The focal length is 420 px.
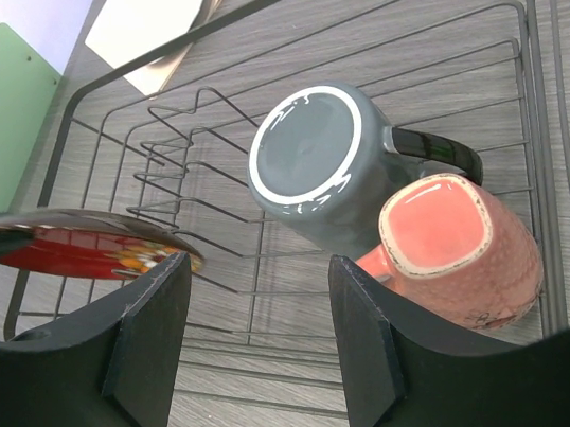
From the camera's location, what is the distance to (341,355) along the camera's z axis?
0.128 m

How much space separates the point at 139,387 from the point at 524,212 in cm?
25.0

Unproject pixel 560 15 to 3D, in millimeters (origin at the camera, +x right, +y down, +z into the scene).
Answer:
(186, -134, 287)

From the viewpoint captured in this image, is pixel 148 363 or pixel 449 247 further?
pixel 449 247

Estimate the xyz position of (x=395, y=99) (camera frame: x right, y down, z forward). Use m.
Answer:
(0.088, -0.092, 0.336)

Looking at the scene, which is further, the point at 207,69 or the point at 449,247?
the point at 207,69

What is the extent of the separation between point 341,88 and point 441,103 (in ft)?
0.403

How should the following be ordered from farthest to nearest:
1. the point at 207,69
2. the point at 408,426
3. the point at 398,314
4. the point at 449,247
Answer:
1. the point at 207,69
2. the point at 449,247
3. the point at 398,314
4. the point at 408,426

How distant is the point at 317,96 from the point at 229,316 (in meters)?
0.208

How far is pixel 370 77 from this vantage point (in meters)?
0.356

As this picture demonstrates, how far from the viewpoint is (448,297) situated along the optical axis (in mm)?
178

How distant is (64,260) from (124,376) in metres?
0.241

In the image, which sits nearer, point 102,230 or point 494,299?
point 494,299

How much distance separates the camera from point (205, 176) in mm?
431

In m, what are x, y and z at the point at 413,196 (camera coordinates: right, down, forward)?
(0.055, -0.007, 0.180)

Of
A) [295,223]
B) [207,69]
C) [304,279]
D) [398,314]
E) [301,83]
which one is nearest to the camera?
[398,314]

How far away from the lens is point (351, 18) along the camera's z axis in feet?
1.267

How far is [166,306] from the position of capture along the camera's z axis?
0.370ft

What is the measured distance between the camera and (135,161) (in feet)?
1.683

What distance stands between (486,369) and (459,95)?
0.984 ft

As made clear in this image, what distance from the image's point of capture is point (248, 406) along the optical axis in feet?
1.050

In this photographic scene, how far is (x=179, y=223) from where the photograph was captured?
1.412 feet

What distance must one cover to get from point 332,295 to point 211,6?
1.586 ft
